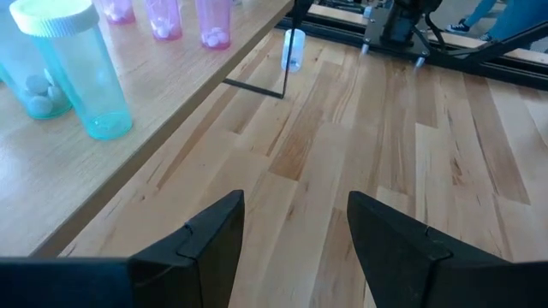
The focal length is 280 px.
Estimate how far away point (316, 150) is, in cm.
35.2
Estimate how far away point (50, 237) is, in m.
0.107
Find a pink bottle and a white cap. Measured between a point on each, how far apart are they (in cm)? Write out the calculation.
Pink bottle: at (211, 15), depth ~ 19.5 cm
White cap: at (52, 18), depth ~ 9.6 cm
Gap in the image plane ~ 6.1 cm
Depth gap = 19.5 - 9.6 = 9.9 cm
Distance = sqrt(gap in the image plane**2 + depth gap**2) = sqrt(6.1**2 + 9.9**2) = 11.6 cm
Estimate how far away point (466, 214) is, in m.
0.303
